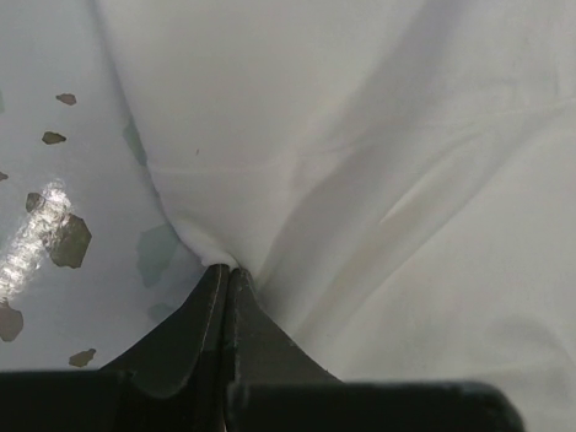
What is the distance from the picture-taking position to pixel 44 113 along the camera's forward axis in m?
0.127

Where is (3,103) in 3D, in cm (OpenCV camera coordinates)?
(-7.8, -3.1, 12.4)

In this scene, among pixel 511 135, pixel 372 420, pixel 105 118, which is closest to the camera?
pixel 372 420

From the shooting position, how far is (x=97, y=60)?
0.127 meters

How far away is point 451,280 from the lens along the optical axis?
0.161m

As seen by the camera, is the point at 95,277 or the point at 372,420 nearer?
the point at 372,420

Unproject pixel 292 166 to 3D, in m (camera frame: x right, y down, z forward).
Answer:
(0.001, -0.015, 0.146)

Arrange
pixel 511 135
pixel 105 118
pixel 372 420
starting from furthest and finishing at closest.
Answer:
pixel 511 135, pixel 105 118, pixel 372 420

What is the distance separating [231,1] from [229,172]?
0.049 metres

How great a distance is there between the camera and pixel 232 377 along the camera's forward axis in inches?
2.84

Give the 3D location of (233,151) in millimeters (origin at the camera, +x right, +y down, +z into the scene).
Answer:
(-16, -19, 142)

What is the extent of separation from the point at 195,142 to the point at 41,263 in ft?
0.190

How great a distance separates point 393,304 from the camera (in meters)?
0.159

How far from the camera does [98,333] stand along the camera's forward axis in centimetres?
14.7

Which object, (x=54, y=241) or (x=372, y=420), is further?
(x=54, y=241)

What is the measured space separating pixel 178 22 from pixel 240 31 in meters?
0.018

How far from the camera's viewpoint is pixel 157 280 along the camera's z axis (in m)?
0.147

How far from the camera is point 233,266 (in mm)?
144

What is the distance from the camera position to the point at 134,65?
129 millimetres

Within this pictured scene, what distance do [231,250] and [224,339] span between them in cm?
5.8

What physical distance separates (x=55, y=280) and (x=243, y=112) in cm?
7.5

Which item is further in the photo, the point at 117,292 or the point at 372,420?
the point at 117,292

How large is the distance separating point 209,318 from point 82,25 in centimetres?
8.6
